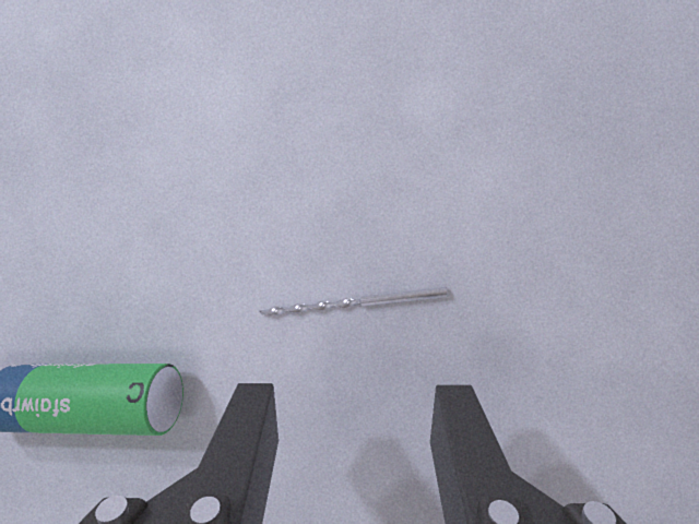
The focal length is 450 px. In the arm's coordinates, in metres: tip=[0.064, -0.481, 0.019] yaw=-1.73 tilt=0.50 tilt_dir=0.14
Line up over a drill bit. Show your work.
Drill bit: pixel (362, 300)
Spot straight below the gripper: (370, 383)
Error right in the picture ≈ -0.002 m
Error up in the picture ≈ 0.025 m
Picture right, in the arm's axes = (cos(yaw), sin(yaw)) = (cos(-1.73), sin(-1.73)) = (-0.159, -0.987)
Picture up, in the arm's axes = (-sin(yaw), cos(yaw)) = (0.987, -0.159)
Move = error right × picture right + error up × picture up = -0.002 × (-0.159, -0.987) + 0.025 × (0.987, -0.159) = (0.025, -0.002) m
New position = tip + move = (0.064, -0.481) + (0.025, -0.002) = (0.089, -0.483) m
Distance to move = √(0.025² + (-0.002)²) = 0.025 m
Lined up to begin with (within 0.02 m)? 0.025 ≥ 0.02, so no
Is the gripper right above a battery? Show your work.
Battery: pixel (90, 399)
Spot straight below the gripper: (370, 383)
Error right in the picture ≈ -0.078 m
Error up in the picture ≈ -0.003 m
Picture right, in the arm's axes = (cos(yaw), sin(yaw)) = (cos(-1.73), sin(-1.73)) = (-0.159, -0.987)
Picture up, in the arm's axes = (-sin(yaw), cos(yaw)) = (0.987, -0.159)
Move = error right × picture right + error up × picture up = -0.078 × (-0.159, -0.987) + (-0.003) × (0.987, -0.159) = (0.009, 0.077) m
New position = tip + move = (0.064, -0.481) + (0.009, 0.077) = (0.073, -0.404) m
Distance to move = √(0.009² + 0.077²) = 0.078 m
Lined up (within 0.02 m)? 0.078 ≥ 0.02, so no
